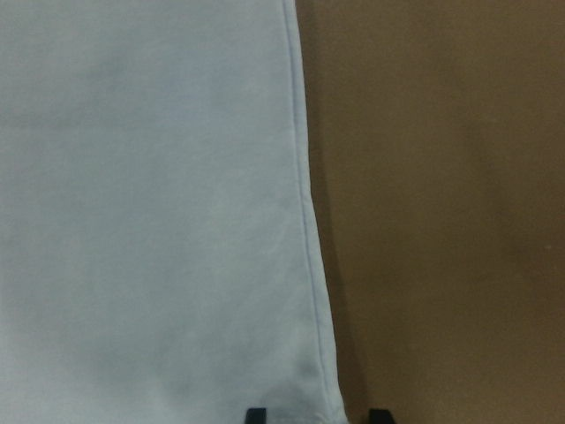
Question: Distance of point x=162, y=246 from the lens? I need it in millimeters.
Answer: 150 mm

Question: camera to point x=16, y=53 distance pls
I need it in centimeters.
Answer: 14.9 cm

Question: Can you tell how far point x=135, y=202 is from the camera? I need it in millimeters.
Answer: 150 mm

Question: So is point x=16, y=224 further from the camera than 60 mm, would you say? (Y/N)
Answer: Y

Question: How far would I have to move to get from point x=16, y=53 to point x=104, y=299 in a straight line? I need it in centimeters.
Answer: 9.6 cm

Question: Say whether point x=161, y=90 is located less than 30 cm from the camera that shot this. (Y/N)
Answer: Y

